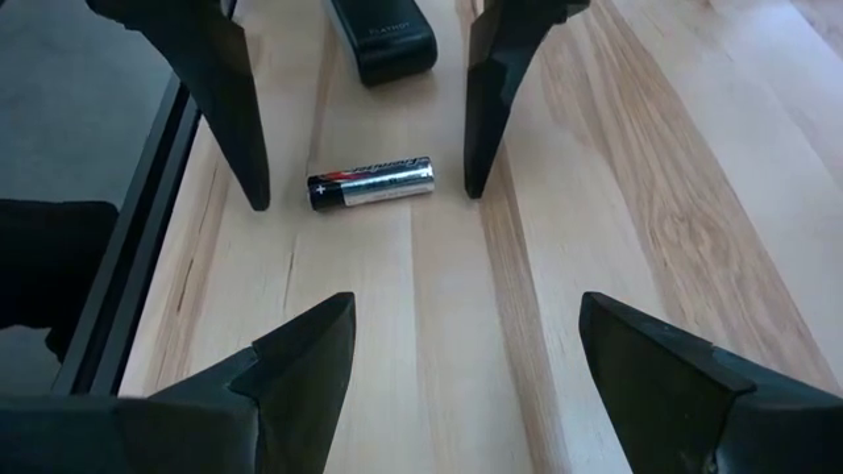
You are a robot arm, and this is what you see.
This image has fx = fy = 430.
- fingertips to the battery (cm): 2.4 to the left; 1.8 up; 7.3 forward
